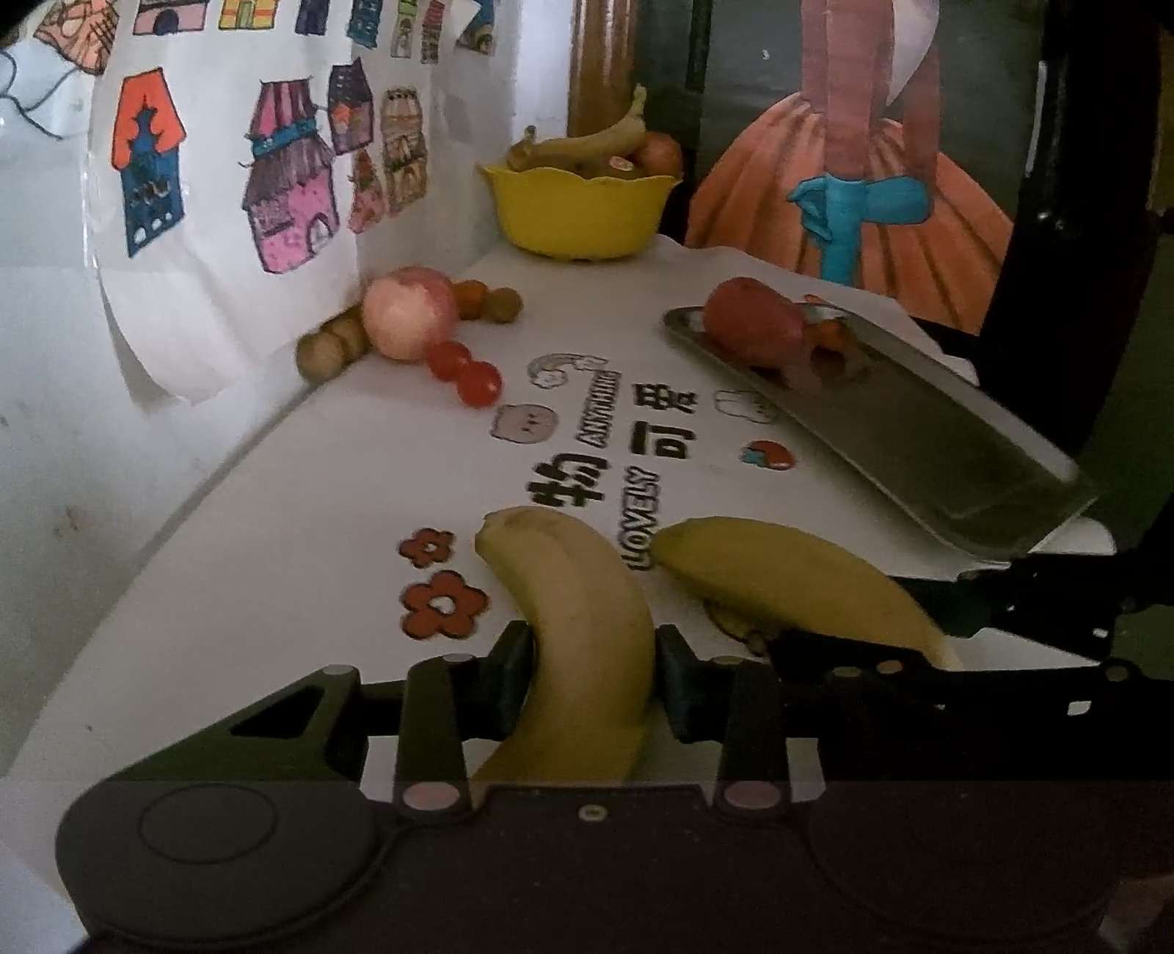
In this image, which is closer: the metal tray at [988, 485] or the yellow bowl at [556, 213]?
the metal tray

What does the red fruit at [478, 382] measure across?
approx. 2.5 centimetres

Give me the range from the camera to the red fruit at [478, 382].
approx. 28.5 centimetres

